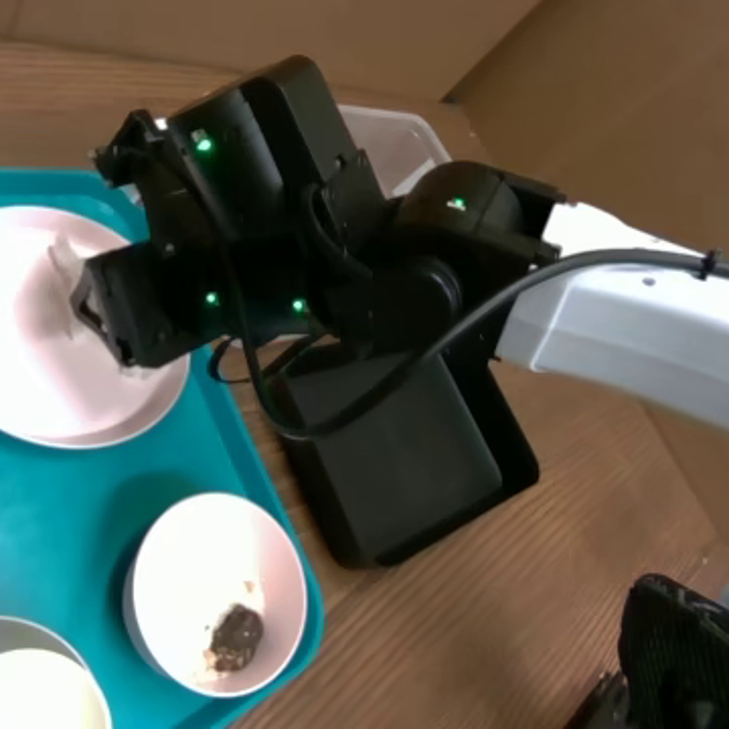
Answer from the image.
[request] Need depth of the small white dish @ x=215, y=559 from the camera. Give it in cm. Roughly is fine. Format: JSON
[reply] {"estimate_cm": 44}
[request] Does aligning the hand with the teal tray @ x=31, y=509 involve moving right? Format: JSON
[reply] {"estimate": false}
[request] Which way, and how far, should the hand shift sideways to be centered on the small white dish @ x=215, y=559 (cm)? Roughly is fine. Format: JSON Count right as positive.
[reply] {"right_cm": -6}
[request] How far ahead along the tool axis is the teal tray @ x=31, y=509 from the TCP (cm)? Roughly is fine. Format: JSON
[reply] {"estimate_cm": 25}
